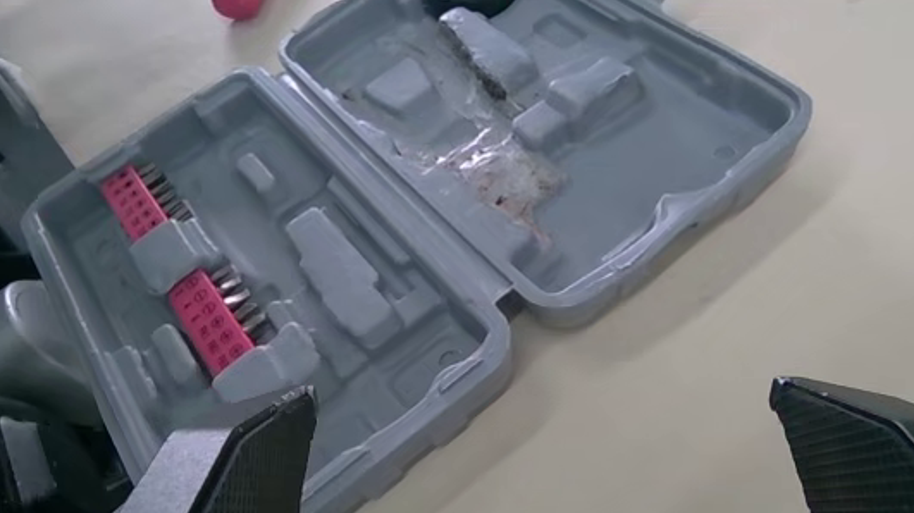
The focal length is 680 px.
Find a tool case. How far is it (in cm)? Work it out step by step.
Location: (441, 174)
Edges: (106, 422), (659, 8)
Size in the image = √((659 − 106)² + (422 − 8)²) = 691 px
Physical size ≈ 25.0 cm
Depth = focal length × physical size ÷ size in the image = 680 × 25.0 ÷ 691 = 24.6 cm
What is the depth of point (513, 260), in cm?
22.1
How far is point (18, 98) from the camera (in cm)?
36.1
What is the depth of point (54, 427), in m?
0.292
